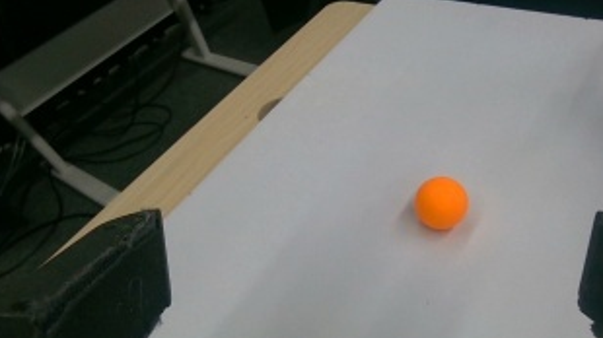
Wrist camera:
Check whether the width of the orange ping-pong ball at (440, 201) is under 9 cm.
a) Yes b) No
a) Yes
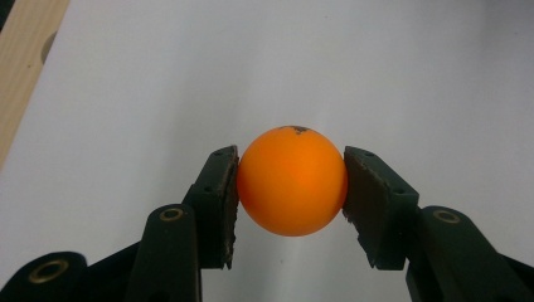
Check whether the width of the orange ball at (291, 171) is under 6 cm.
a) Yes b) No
a) Yes
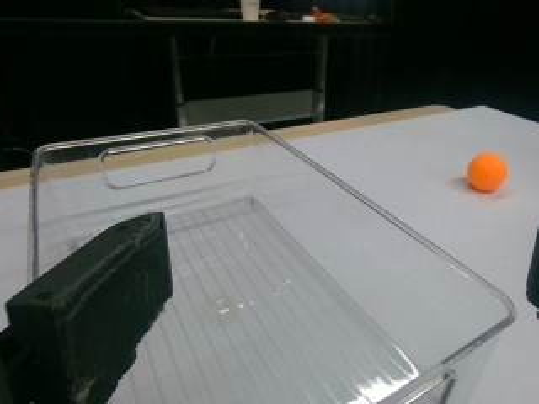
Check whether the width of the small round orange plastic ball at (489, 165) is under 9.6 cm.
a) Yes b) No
a) Yes
